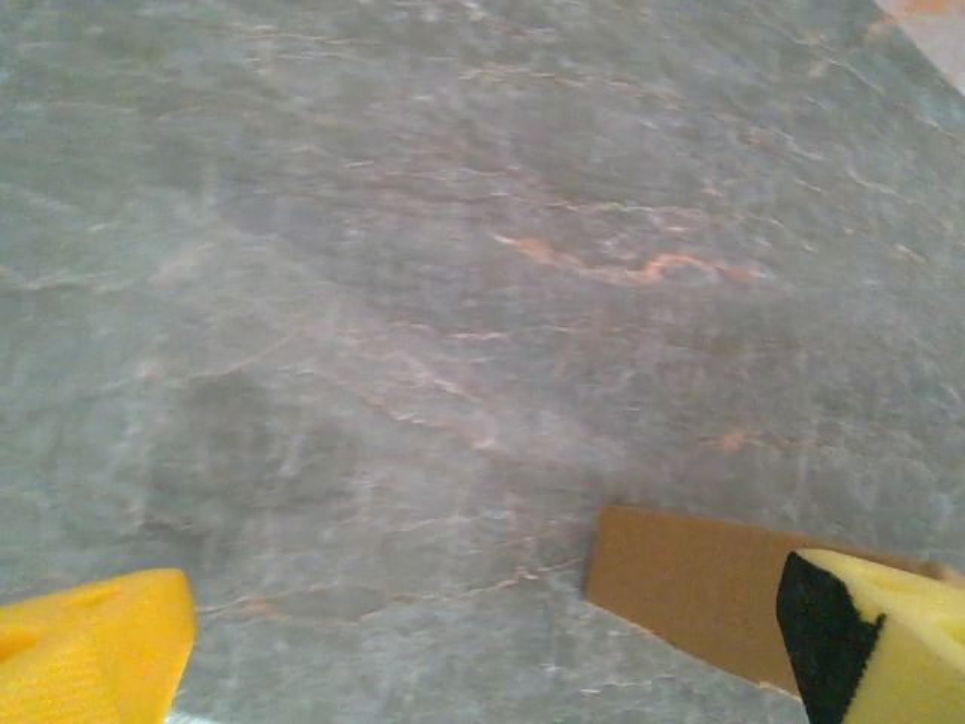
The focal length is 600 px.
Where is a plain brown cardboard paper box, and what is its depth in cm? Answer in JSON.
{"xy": [691, 579], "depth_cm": 24.6}
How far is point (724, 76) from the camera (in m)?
0.36
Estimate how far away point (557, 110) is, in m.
0.32
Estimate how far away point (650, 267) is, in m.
0.33
